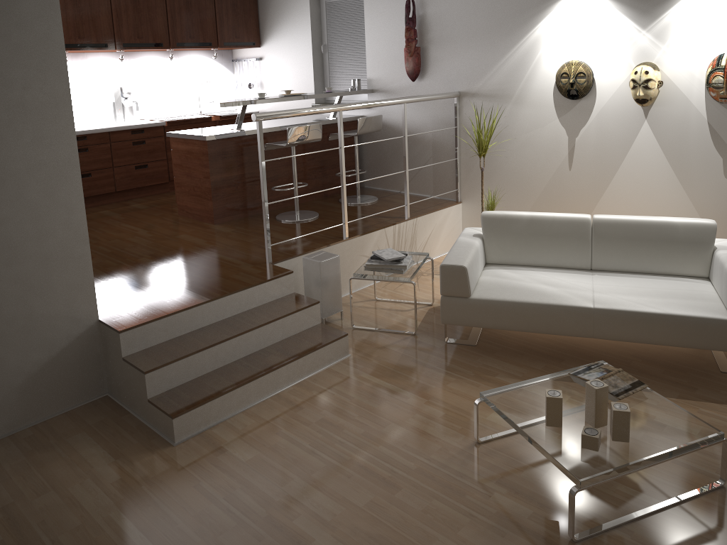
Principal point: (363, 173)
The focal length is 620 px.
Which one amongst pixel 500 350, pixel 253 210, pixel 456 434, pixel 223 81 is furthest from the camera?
pixel 223 81

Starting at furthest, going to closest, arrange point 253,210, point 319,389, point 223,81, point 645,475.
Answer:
point 223,81 > point 253,210 > point 319,389 > point 645,475

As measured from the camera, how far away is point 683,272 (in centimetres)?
391

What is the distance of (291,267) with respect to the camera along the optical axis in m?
4.47

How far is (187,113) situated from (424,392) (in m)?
5.12

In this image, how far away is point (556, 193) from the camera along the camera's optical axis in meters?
5.25

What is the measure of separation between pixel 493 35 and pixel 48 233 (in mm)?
3848

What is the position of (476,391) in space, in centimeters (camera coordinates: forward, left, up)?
(342, -62, -120)

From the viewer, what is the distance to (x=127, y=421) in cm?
327

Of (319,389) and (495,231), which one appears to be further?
(495,231)

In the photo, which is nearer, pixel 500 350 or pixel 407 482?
pixel 407 482

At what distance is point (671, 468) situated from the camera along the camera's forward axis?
2725mm

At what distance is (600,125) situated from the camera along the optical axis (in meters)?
4.90

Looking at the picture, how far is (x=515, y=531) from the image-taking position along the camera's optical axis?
2.40 meters

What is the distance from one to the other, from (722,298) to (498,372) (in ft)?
4.36

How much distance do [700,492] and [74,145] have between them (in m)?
3.34

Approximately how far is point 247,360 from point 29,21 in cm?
213

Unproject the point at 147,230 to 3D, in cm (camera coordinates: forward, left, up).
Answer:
(539, 187, -50)

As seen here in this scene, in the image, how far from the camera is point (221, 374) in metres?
3.42

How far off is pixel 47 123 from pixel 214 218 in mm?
2387

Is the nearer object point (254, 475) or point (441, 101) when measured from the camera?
point (254, 475)

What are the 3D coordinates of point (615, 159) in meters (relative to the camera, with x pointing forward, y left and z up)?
(4.86, -1.97, 0.11)

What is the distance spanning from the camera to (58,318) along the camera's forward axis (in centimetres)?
332
